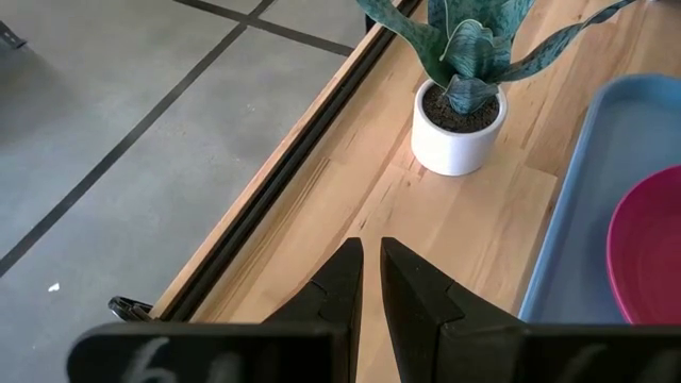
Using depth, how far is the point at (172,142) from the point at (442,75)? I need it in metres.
Around 1.60 meters
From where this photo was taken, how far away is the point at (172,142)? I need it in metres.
Around 1.62 meters
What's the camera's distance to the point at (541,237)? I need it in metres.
Around 0.36 meters
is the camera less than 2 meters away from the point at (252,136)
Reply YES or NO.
YES
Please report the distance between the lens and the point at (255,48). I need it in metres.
Around 1.87 meters
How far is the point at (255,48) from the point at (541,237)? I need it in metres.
Around 1.86 meters
